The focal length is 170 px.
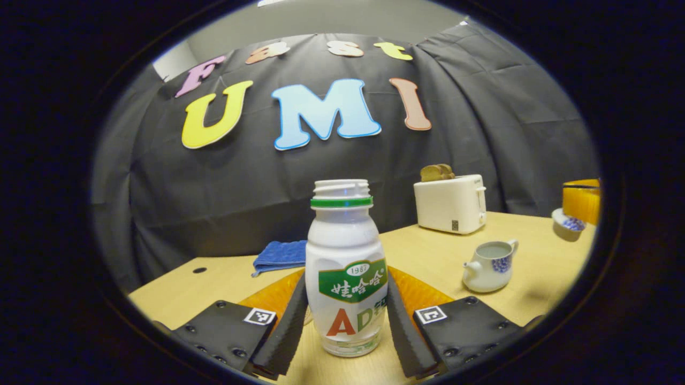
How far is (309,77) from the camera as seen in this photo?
21.30 inches

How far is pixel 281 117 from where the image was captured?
525mm

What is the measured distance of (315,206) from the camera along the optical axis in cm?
9.9

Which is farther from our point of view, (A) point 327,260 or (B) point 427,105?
(B) point 427,105

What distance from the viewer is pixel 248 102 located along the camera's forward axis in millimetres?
506

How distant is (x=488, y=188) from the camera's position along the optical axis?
1.797ft

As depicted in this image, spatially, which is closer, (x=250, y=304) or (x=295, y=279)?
(x=250, y=304)

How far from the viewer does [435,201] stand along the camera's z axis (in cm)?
44.5

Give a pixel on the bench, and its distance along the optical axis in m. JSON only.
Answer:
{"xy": [427, 256], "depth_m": 0.323}

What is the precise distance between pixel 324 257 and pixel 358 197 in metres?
0.043

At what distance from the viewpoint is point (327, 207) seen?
0.094 m

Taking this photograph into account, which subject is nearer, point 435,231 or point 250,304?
point 250,304

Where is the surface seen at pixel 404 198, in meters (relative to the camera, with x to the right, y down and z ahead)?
(0.232, 0.014, 0.609)

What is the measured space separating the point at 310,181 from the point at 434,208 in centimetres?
40.0

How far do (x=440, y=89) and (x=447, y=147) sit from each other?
0.387 metres

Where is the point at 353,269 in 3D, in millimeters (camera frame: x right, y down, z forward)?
(6, 46, 86)

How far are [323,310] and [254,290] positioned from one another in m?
0.313

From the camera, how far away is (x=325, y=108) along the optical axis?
54.6cm
